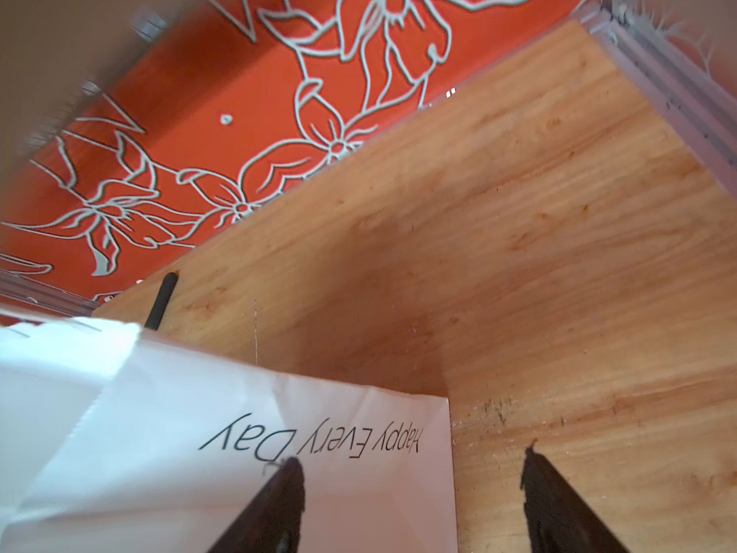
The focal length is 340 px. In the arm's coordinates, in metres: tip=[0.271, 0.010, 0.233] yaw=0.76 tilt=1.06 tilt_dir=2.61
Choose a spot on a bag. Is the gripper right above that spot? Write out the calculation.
Bag: pixel (117, 439)
Where the gripper would land: (540, 489)
Error right in the picture ≈ -0.099 m
Error up in the picture ≈ 0.010 m
Picture right, in the arm's axes = (cos(yaw), sin(yaw)) = (cos(0.76), sin(0.76)) = (0.725, 0.689)
Picture up, in the arm's axes = (-sin(yaw), cos(yaw)) = (-0.689, 0.725)
Move = error right × picture right + error up × picture up = -0.099 × (0.725, 0.689) + 0.010 × (-0.689, 0.725) = (-0.079, -0.061) m
Target = tip + move = (0.271, 0.010) + (-0.079, -0.061) = (0.192, -0.051) m
Length of the move = √((-0.079)² + (-0.061)²) = 0.100 m
Lined up (within 0.02 m)? 0.100 ≥ 0.02, so no
